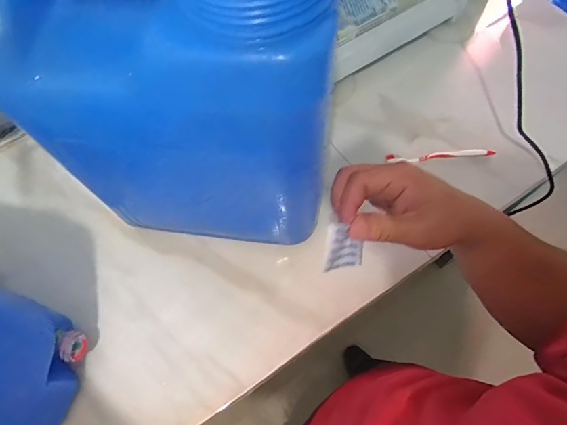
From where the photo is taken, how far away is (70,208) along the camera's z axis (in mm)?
662

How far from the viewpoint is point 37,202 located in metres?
0.674

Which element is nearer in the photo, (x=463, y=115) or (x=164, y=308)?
(x=164, y=308)

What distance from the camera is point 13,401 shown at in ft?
1.356

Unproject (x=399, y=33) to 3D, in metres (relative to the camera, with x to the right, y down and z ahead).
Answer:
(0.223, -0.345, 0.739)

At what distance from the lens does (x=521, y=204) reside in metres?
0.698

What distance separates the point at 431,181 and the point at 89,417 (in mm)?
539

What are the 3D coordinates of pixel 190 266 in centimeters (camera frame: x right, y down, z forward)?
(-14.9, 8.7, 61.0)

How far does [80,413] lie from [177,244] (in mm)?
267

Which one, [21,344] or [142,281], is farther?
[142,281]

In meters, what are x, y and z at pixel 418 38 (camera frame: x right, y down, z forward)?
(0.264, -0.341, 0.748)

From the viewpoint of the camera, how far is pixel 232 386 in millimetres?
534

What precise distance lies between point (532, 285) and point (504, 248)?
0.050 meters

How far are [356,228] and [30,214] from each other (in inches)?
23.80

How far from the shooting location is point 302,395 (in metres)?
1.570

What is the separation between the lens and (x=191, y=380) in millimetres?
546

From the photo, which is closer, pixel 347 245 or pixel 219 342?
pixel 347 245

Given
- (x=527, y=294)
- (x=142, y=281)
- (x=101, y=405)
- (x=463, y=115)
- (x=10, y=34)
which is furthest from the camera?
(x=463, y=115)

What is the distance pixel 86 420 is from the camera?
1.724ft

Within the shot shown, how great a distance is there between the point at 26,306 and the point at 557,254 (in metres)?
0.567

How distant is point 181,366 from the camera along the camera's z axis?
21.76 inches

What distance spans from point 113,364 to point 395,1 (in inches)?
29.79

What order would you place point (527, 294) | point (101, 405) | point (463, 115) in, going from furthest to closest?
point (463, 115), point (101, 405), point (527, 294)
